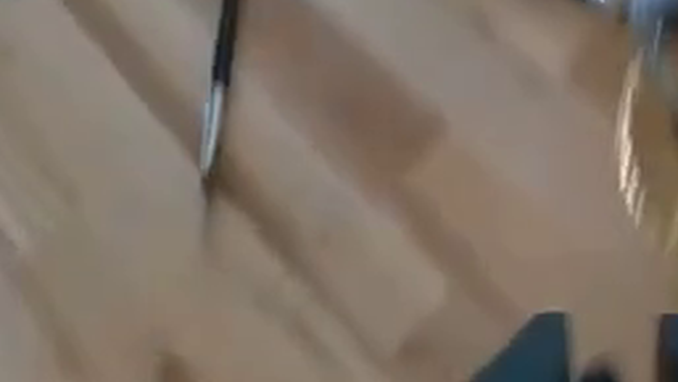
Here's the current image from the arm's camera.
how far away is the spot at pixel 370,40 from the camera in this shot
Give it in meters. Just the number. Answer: 0.369
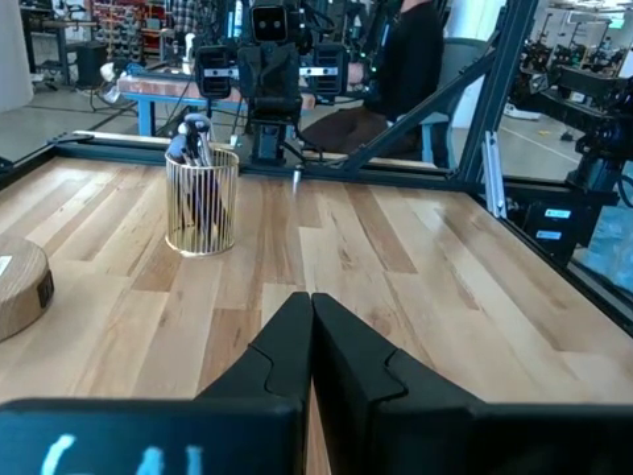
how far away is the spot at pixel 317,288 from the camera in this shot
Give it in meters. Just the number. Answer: 0.439
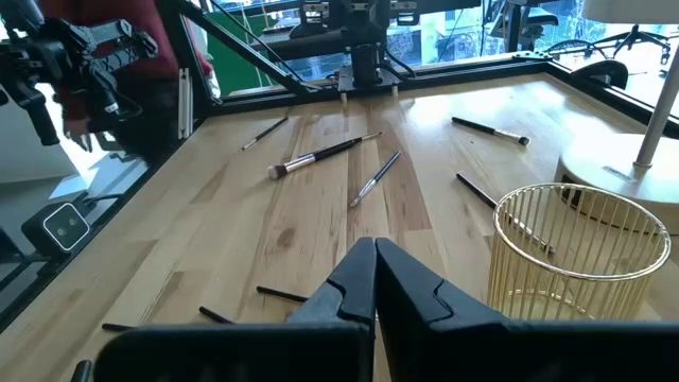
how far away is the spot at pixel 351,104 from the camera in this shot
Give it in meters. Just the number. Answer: 0.695
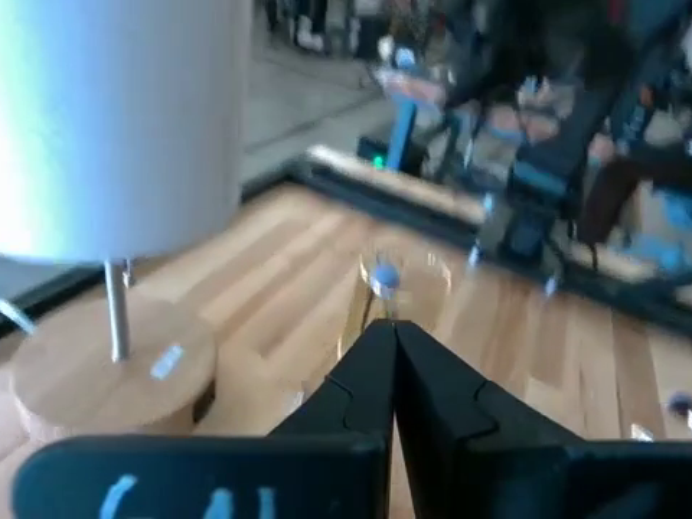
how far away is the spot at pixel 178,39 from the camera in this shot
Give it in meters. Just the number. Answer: 0.190
